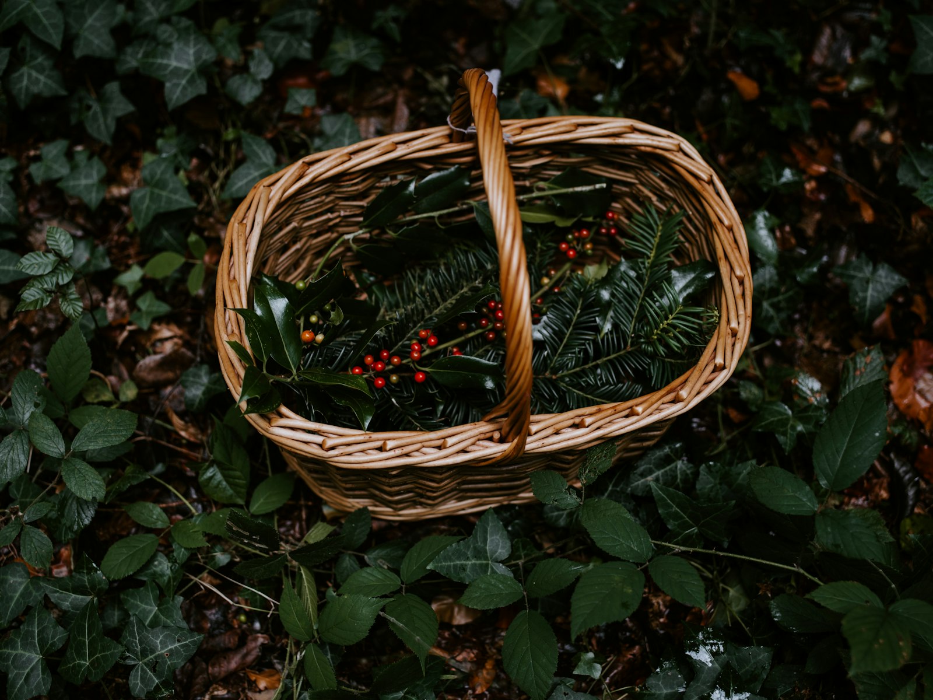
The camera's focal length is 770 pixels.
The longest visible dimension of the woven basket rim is 40 centimeters.
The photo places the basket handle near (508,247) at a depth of 48 centimeters.
